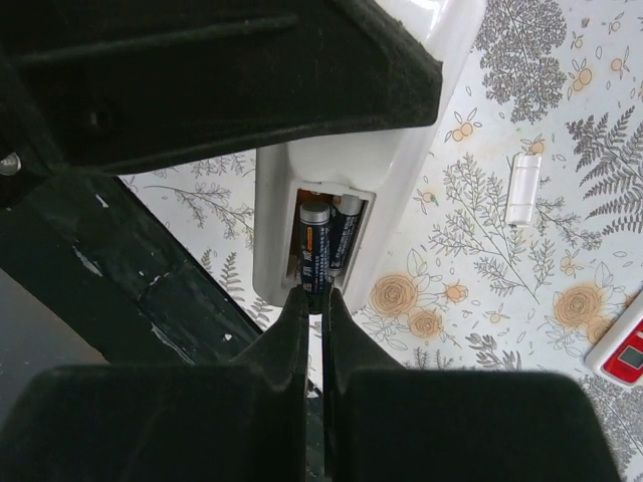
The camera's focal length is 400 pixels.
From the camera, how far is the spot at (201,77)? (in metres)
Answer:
0.080
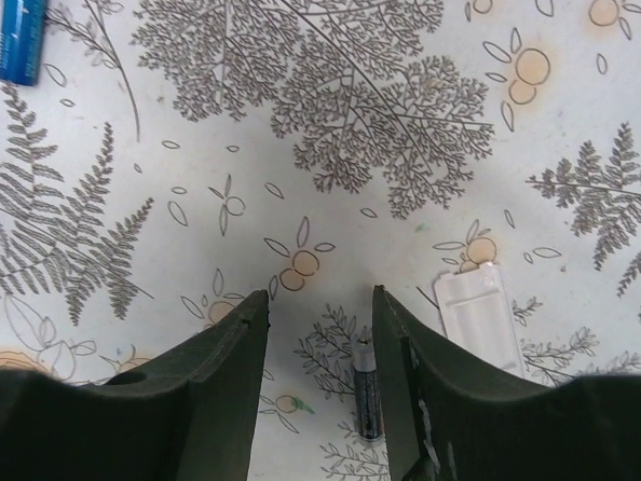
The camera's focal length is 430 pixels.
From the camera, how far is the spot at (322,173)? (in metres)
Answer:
0.142
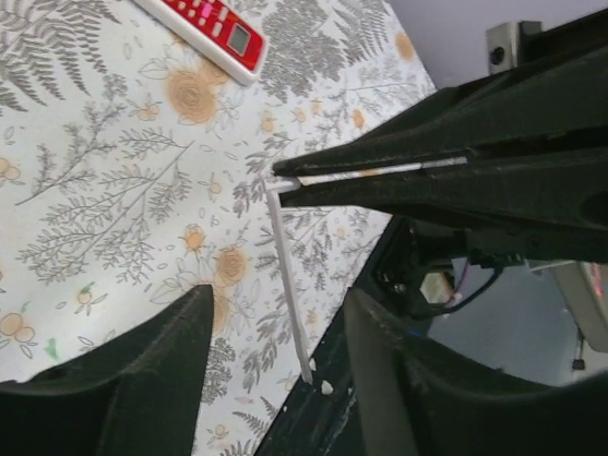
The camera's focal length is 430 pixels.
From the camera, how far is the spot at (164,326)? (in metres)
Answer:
0.100
